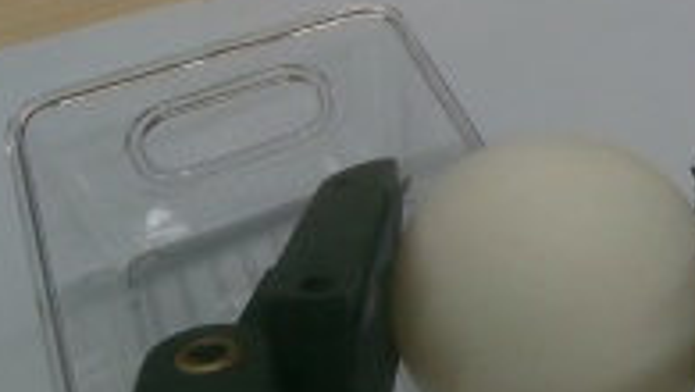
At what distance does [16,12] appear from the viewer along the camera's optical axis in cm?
35.6

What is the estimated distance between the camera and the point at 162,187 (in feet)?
0.80

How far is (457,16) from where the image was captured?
30.6 centimetres

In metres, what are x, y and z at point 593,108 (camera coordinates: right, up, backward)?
(0.091, 0.032, -0.275)

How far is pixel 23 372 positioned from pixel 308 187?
9.8 centimetres

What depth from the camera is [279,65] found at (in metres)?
0.22

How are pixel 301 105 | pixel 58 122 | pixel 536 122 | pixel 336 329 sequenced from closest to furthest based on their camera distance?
pixel 336 329, pixel 58 122, pixel 301 105, pixel 536 122

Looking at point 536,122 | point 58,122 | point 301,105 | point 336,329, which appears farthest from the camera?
point 536,122

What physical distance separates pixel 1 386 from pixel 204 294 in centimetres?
6.0

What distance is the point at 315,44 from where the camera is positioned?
0.21m

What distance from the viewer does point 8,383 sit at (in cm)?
24.0

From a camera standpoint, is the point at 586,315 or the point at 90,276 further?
the point at 90,276

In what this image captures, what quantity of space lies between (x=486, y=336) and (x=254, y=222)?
0.18 metres

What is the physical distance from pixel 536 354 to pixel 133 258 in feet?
0.64

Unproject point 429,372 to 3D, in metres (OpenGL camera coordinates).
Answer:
(0.009, -0.020, -0.086)

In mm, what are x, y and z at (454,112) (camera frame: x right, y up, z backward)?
(26, 20, -186)

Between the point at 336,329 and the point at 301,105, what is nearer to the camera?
the point at 336,329

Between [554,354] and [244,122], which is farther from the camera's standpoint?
[244,122]

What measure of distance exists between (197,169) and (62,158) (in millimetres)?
47

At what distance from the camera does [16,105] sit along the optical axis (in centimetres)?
29.8

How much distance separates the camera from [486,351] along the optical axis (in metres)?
0.08

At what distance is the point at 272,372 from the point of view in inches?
2.80

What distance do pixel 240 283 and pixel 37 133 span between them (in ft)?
0.25
